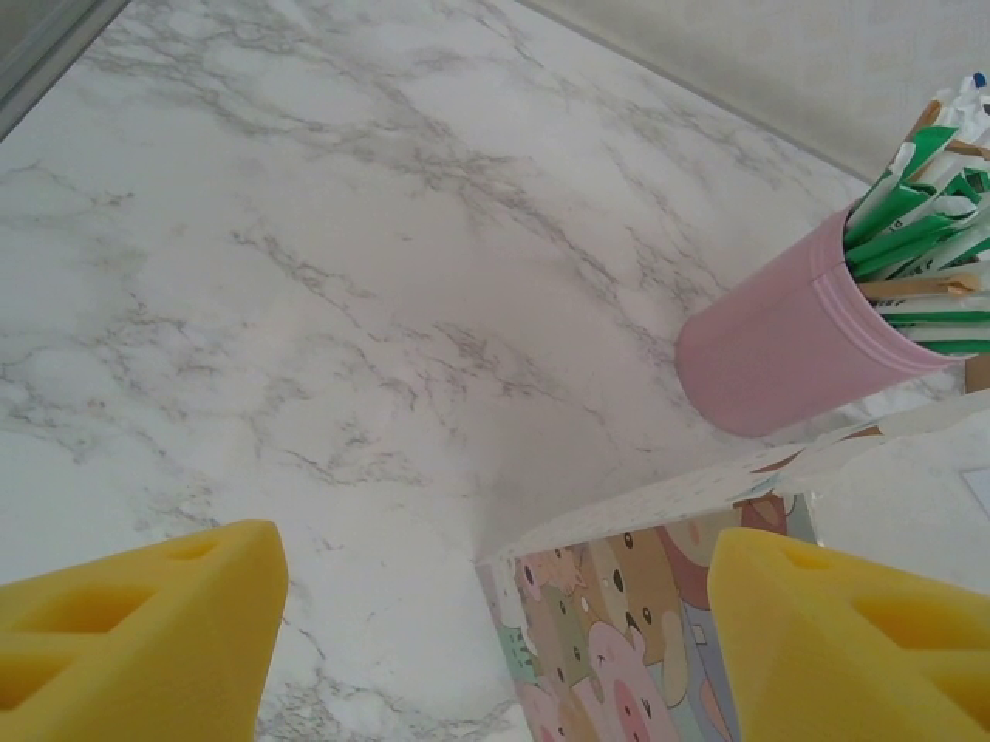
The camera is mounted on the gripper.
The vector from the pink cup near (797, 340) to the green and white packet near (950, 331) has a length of 7.6 centimeters.
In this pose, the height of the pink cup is 15.0 centimeters.
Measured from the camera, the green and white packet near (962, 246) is 25.8 centimeters away.
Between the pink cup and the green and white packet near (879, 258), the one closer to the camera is the green and white packet.
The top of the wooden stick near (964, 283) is 20.8 centimeters above the work surface.
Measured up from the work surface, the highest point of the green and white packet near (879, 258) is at 21.5 centimeters.
